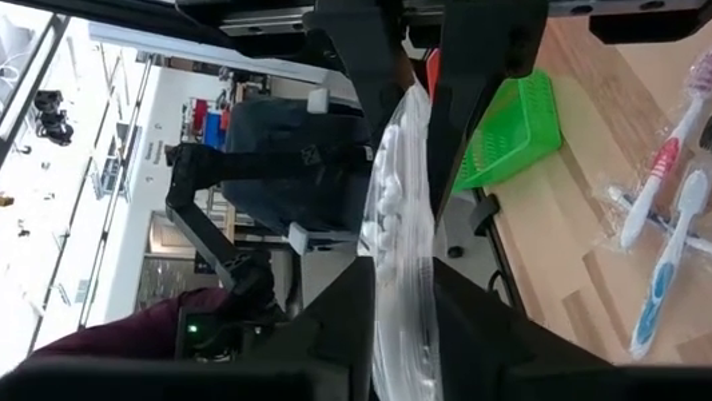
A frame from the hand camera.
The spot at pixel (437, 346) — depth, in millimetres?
89

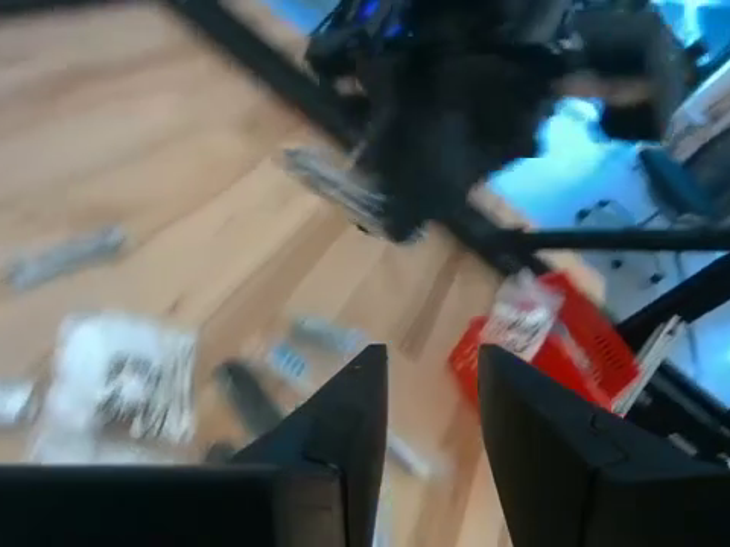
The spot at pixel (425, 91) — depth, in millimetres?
211

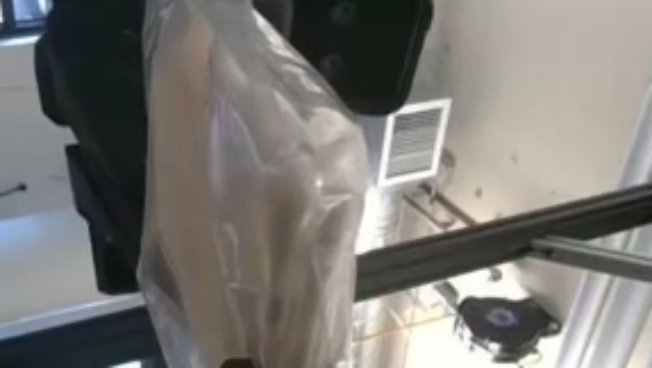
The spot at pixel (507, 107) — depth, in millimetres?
3100

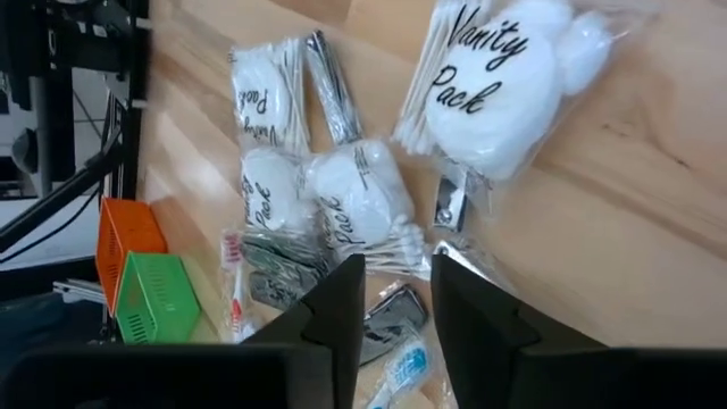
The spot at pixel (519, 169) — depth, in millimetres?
156

